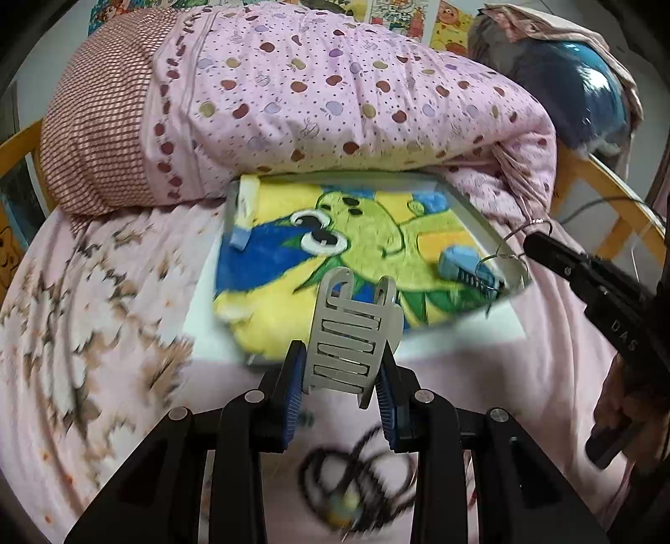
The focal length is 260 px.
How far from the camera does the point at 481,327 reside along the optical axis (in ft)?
0.832

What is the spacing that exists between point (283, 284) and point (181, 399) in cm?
14.5

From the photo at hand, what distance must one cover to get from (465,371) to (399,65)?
1.257 ft

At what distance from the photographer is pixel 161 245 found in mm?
254

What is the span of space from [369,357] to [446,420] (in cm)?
4.1

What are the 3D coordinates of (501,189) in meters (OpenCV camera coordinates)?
(0.314, -0.177, 0.393)

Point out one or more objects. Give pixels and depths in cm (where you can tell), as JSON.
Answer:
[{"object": "grey slotted clip", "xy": [353, 335], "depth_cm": 9.8}, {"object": "pink bedsheet", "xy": [104, 335]}]

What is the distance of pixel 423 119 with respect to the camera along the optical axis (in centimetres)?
26.1

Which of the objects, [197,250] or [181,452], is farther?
[197,250]

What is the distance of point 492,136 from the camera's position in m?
0.289

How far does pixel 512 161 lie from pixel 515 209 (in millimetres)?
88

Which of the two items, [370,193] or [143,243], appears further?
[370,193]

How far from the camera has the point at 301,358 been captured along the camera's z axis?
0.344 feet

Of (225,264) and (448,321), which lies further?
(448,321)

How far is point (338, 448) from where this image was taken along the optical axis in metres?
0.160

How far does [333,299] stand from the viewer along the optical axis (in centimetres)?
10.0

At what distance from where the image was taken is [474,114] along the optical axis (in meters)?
0.256

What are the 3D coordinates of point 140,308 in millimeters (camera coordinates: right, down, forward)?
(-194, 26, 200)
